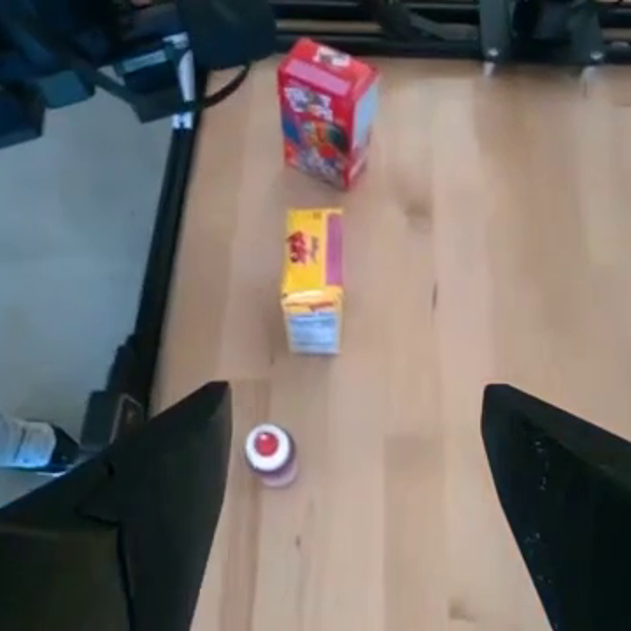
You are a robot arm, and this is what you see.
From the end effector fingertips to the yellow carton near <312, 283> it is 27 cm.
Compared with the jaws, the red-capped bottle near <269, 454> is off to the left.
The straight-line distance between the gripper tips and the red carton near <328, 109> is 40 cm.
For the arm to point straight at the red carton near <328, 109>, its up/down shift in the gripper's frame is 5 cm up.
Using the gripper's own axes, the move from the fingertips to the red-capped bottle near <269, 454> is 4 cm to the left, 15 cm down and 21 cm forward.
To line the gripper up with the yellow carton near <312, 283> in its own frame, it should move 1 cm to the left and 6 cm down.
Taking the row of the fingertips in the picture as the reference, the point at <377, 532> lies below it.
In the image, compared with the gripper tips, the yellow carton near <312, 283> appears higher.
